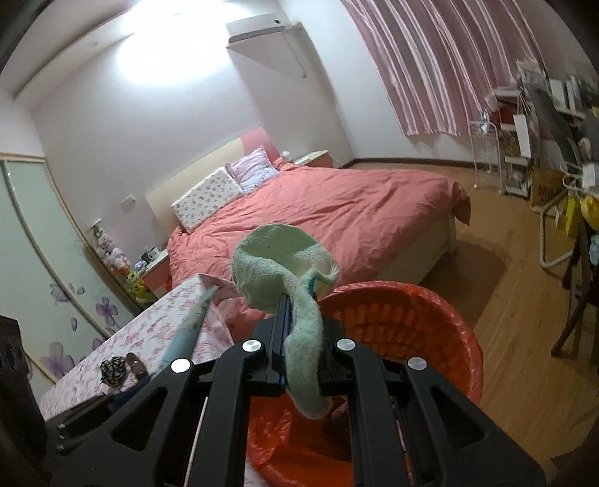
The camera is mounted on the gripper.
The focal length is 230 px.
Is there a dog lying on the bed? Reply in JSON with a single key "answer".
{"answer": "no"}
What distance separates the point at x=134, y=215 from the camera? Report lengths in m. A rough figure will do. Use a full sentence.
The z-distance from the camera to the point at x=134, y=215 is 1.9 m.
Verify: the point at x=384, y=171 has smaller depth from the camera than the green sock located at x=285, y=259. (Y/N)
N.
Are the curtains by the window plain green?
No, the curtains are pink and striped.
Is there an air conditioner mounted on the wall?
Yes, a white air conditioner is mounted high on the wall.
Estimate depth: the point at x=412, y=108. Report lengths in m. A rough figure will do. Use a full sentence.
The camera is separated from the point at x=412, y=108 by 1.8 m.
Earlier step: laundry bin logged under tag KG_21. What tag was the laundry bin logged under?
KG_21
